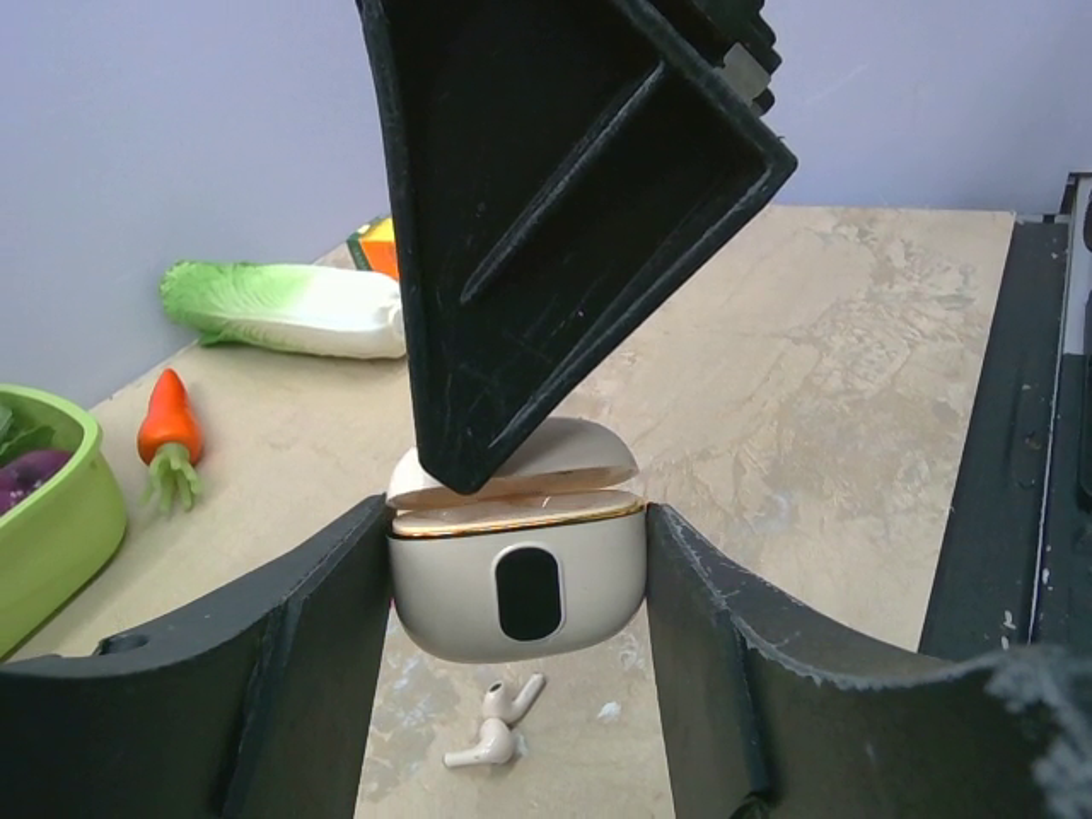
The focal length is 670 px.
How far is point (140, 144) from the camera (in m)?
0.62
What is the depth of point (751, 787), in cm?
7.0
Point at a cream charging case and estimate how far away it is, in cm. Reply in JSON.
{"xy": [521, 570], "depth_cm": 12.7}
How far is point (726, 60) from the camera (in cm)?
10.9
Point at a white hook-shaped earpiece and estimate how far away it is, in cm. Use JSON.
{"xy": [495, 749], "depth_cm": 27.5}
